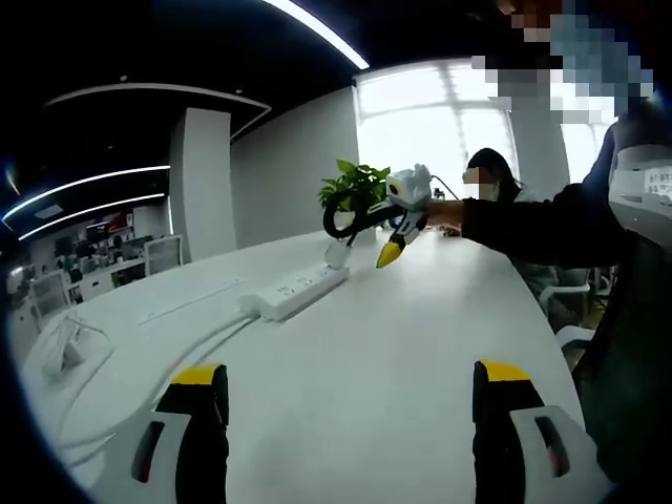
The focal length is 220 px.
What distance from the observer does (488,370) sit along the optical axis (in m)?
0.073

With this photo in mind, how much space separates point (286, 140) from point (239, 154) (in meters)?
1.338

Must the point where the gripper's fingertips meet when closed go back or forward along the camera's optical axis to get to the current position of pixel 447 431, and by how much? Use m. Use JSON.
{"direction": "back", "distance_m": 0.019}

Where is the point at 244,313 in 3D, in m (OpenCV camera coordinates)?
(-0.152, 0.075, 0.305)

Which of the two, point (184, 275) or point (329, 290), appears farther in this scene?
point (184, 275)

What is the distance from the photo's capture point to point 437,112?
1.816m

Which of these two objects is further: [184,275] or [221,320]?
[184,275]

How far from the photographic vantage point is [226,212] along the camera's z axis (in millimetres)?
3234

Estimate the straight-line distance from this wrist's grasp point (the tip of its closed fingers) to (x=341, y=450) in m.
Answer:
0.072

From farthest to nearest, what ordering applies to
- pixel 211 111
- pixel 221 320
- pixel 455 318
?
1. pixel 211 111
2. pixel 221 320
3. pixel 455 318

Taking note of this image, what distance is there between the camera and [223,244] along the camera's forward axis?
3.248m

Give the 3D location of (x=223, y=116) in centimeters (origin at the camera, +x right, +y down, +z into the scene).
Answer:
(-204.1, -245.6, 268.9)

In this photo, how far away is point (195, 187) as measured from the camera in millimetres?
2627

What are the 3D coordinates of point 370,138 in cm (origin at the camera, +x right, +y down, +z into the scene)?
(29.1, -147.4, 231.6)

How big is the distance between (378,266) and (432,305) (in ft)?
0.378

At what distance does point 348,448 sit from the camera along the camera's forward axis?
106 millimetres

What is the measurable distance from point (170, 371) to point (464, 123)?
260.1cm

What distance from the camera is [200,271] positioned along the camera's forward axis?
65.4 cm

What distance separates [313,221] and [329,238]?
1964mm

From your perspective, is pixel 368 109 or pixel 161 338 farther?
pixel 368 109

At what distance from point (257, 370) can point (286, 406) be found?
6.1cm

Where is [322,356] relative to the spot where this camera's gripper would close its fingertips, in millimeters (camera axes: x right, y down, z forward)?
(-20, 44, 87)

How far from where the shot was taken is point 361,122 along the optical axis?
7.543 feet

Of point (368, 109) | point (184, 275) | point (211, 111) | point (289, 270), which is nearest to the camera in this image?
point (289, 270)

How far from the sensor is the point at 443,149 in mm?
1924

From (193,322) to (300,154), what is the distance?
302.3 centimetres

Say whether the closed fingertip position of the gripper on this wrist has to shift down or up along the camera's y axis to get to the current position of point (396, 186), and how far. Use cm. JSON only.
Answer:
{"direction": "up", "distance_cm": 19.1}
